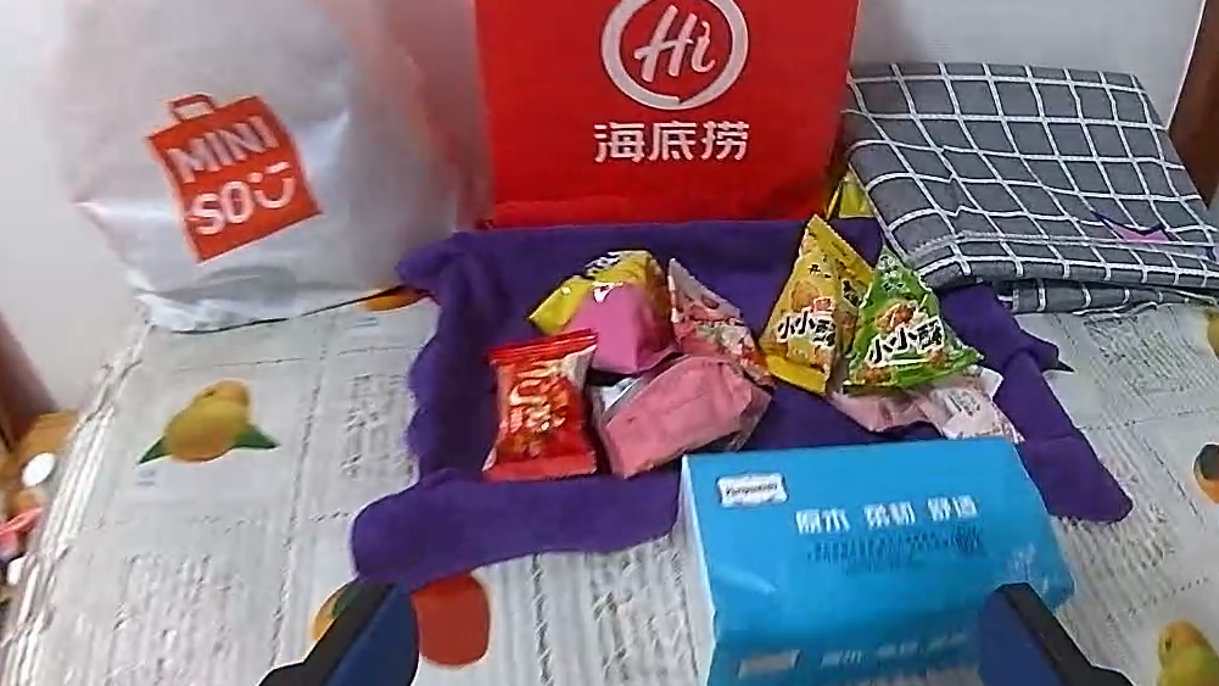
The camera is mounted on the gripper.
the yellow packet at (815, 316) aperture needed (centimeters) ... 4.4
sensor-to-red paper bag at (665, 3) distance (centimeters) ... 38.2
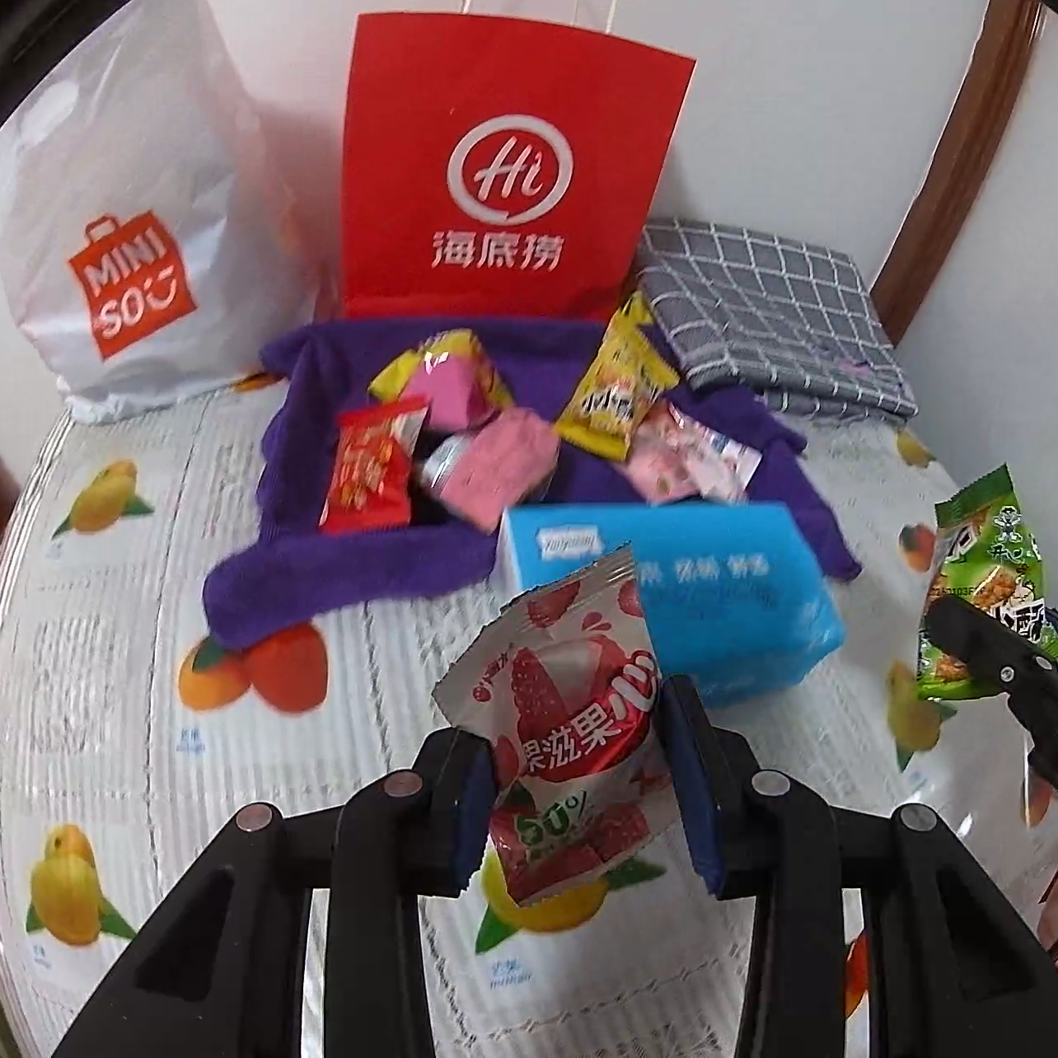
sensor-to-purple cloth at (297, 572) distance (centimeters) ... 20.4
